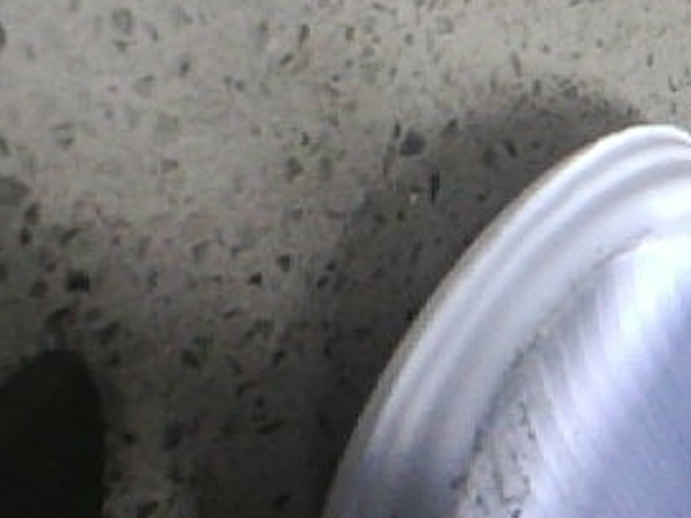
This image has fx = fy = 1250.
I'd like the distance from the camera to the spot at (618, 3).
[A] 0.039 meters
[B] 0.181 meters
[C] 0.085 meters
[B]

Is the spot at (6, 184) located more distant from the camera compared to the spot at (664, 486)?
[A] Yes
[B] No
[B]

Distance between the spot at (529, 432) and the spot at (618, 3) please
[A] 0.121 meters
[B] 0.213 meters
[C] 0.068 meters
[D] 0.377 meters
[C]

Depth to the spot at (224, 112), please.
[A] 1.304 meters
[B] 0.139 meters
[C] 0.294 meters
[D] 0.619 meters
[B]

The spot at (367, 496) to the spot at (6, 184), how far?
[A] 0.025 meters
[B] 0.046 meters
[B]

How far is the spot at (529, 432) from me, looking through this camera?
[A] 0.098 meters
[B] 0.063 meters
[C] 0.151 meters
[C]

